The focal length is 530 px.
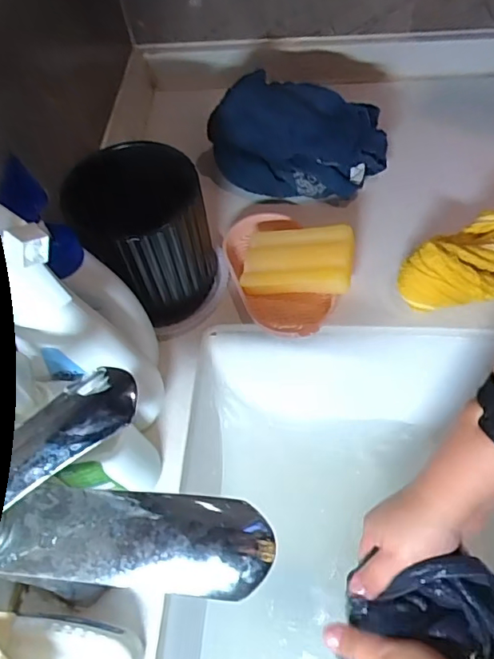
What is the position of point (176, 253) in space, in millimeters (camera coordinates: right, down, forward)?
(-60, -65, 446)

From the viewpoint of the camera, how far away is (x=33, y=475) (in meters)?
0.25

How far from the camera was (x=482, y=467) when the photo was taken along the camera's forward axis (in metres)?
0.37

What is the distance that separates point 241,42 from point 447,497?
0.58 metres

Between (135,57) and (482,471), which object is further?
(135,57)

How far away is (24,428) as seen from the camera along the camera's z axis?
0.26 meters

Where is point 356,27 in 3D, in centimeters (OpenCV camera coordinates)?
(13.4, -36.8, 64.3)

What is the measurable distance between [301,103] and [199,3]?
0.714 ft

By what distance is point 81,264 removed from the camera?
37.1 cm

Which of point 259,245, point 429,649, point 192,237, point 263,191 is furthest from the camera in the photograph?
point 263,191

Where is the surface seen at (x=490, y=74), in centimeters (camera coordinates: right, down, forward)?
(30.7, -32.1, 66.5)

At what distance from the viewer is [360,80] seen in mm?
682

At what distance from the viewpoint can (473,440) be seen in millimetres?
371

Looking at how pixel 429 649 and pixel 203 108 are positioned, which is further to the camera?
pixel 203 108

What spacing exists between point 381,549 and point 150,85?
60.3 cm

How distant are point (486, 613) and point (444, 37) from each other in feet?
2.04

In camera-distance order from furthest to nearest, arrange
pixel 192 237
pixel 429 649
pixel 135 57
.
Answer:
pixel 135 57, pixel 192 237, pixel 429 649

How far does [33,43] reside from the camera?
667mm

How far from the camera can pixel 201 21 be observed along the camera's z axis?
643mm

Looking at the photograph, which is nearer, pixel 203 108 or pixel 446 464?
pixel 446 464

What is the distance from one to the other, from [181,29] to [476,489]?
0.61m

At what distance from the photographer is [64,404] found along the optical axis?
10.42 inches

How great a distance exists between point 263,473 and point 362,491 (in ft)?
0.33
